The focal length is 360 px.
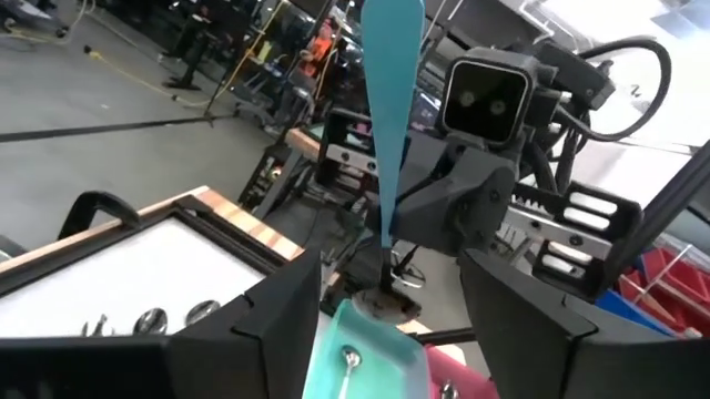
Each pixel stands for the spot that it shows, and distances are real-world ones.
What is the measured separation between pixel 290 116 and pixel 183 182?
1924 millimetres

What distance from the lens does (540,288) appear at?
78 millimetres

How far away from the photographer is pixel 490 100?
0.680 ft

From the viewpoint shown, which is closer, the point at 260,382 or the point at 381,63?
the point at 260,382

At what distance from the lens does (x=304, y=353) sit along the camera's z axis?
0.086 metres

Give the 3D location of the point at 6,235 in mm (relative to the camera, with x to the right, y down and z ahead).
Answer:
(-1393, 129, 1406)

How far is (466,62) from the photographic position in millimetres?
204

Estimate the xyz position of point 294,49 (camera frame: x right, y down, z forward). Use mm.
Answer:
(-744, -1782, 4148)

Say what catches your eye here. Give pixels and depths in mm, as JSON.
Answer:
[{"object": "teal spoon handle", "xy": [391, 111], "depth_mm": 117}]

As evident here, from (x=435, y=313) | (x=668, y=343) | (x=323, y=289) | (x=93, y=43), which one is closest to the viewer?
(x=668, y=343)

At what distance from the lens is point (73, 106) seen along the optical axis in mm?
2494

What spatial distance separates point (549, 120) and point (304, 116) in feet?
12.910

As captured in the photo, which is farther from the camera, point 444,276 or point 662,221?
point 444,276

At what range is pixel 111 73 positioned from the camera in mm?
3352

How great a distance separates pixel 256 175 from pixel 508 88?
2573 millimetres

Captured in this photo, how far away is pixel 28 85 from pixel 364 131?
3.173m

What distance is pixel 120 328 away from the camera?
1.428 feet

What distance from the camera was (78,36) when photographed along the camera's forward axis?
3.666 metres
